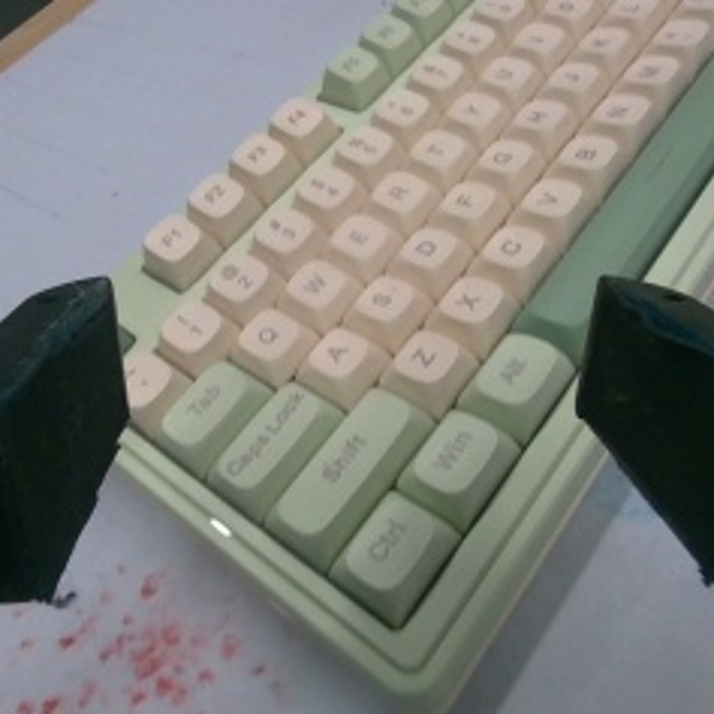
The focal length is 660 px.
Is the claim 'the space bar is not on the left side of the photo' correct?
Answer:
yes
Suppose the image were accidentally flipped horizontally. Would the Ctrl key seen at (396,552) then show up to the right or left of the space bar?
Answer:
right
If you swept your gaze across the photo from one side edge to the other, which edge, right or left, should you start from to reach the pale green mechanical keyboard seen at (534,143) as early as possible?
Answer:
right
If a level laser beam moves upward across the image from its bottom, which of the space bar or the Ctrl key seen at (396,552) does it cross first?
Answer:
the Ctrl key
